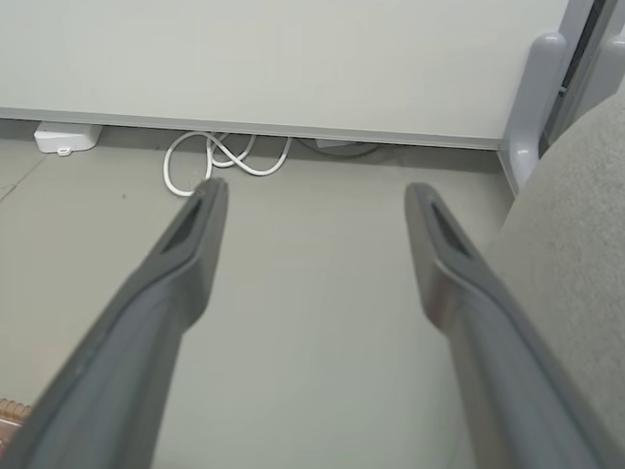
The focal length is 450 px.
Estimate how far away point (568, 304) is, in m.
0.242
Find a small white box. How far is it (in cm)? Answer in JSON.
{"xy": [61, 136], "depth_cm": 73.4}
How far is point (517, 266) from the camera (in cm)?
32.3
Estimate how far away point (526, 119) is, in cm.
61.1
